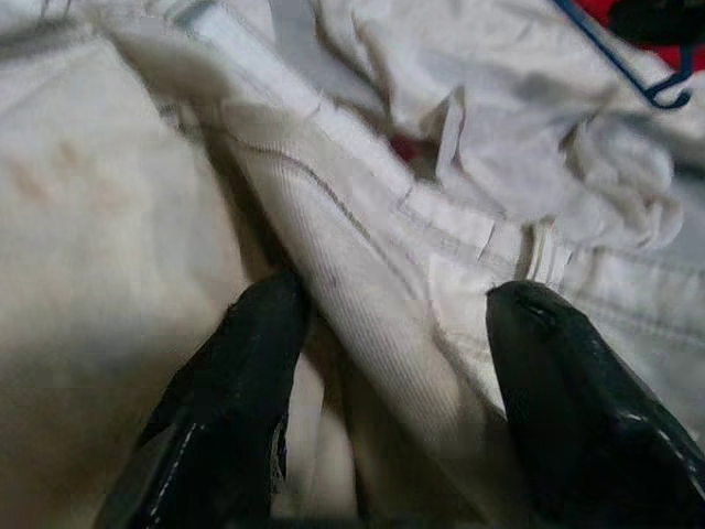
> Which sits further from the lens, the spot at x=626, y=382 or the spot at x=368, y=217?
The spot at x=368, y=217
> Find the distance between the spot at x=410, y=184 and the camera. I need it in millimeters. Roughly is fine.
186 mm
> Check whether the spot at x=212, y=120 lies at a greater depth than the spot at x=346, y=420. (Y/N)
Y
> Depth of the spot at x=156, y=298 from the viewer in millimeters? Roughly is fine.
90 mm
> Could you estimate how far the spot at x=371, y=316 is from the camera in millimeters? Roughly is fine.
89 mm
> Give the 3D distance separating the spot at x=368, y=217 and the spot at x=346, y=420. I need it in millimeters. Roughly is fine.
53 mm
